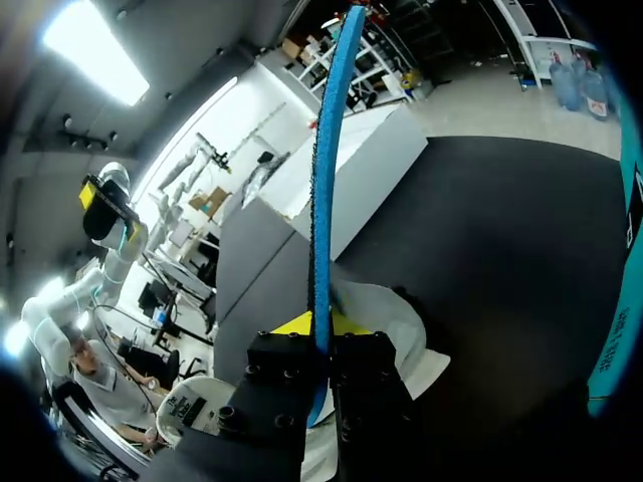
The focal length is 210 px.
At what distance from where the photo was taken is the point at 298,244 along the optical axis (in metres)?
0.45

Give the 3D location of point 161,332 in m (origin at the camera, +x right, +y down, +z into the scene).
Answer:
(-1.439, 0.852, 1.334)

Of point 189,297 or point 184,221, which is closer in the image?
point 189,297

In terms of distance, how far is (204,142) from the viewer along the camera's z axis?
1.26 meters

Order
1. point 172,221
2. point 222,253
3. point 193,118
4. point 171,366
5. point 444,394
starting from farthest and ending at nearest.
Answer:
1. point 193,118
2. point 171,366
3. point 172,221
4. point 222,253
5. point 444,394

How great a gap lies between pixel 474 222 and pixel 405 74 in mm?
3281

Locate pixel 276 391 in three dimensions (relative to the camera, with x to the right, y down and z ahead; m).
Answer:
(-0.016, 0.052, 0.057)

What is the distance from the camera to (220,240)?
1.20 m

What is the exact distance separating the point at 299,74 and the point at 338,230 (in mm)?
5266

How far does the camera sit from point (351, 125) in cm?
48.2

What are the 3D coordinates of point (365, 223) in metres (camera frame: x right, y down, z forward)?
(0.067, -0.022, 0.337)

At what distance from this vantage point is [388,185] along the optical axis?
0.34 metres

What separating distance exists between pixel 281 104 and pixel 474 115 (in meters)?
3.53

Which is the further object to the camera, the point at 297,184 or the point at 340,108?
the point at 297,184

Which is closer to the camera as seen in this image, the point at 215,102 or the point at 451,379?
the point at 451,379

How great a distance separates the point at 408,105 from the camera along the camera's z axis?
8.507ft

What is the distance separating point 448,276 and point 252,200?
1173 mm

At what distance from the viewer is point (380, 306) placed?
120mm

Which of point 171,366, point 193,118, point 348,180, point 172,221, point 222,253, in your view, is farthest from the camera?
point 193,118

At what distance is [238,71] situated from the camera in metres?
3.39

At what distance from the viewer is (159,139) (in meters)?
3.10

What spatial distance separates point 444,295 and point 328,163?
7.13 inches

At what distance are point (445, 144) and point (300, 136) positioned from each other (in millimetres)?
4575
